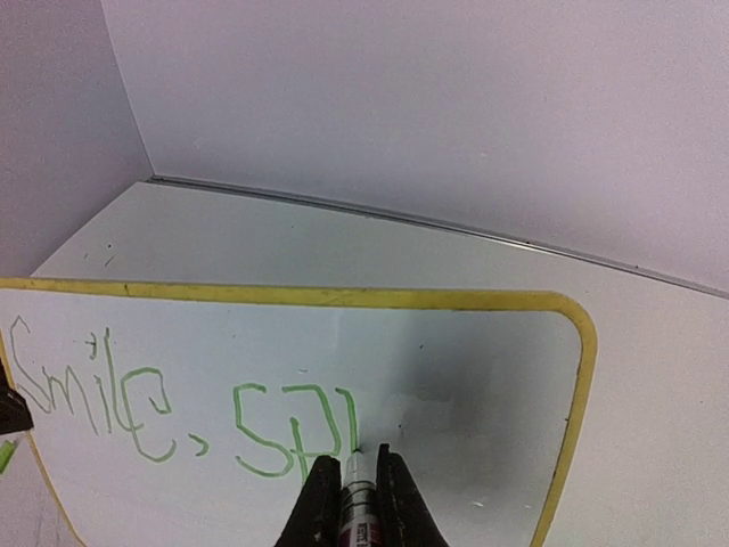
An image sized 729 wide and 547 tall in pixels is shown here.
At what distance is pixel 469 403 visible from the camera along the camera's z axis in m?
0.128

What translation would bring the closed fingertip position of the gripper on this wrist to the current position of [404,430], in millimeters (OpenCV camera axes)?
(15, 5, 39)

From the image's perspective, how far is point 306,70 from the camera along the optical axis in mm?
437

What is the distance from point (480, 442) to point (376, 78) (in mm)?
403

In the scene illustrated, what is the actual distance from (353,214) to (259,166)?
186 mm

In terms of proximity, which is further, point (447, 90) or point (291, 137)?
point (291, 137)

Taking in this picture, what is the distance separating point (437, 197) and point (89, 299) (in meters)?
0.427

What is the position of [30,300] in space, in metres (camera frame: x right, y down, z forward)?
(-0.164, 0.013, 0.150)

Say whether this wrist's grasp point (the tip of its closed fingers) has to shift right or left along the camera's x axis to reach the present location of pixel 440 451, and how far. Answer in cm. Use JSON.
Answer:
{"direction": "right", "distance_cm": 2.9}

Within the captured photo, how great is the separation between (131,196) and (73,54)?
0.283 m

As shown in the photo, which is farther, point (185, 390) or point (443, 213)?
point (443, 213)

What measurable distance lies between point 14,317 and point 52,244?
0.499 meters

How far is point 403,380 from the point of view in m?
0.129

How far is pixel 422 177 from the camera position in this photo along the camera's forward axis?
18.95 inches

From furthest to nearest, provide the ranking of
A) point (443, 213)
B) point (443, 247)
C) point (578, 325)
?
point (443, 213), point (443, 247), point (578, 325)

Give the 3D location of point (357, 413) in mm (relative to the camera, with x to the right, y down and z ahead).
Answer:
(0, 49, 134)

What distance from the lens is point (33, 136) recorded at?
442mm

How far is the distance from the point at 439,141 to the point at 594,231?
0.221 metres

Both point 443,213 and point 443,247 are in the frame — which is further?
point 443,213

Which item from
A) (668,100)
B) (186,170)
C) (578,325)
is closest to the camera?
(578,325)

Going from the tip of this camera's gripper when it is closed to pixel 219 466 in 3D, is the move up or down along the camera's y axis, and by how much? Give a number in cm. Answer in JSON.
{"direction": "down", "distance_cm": 3.2}

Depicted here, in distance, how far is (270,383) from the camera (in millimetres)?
137

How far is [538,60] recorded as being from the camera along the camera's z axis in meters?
0.325

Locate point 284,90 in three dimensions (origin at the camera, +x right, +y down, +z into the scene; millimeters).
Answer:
(-95, -240, 470)

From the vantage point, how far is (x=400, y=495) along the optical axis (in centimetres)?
7.2

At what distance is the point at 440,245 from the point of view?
450mm

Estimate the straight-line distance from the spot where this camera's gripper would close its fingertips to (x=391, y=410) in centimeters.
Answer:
4.0
